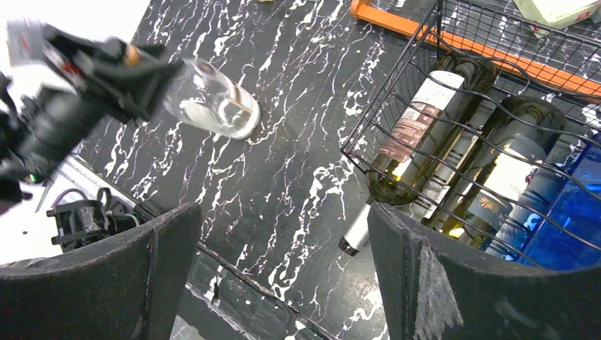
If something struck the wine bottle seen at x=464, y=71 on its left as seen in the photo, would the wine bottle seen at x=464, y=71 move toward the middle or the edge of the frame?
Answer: the edge
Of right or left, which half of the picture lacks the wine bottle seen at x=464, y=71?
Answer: left
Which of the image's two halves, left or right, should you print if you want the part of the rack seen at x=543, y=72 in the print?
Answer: right
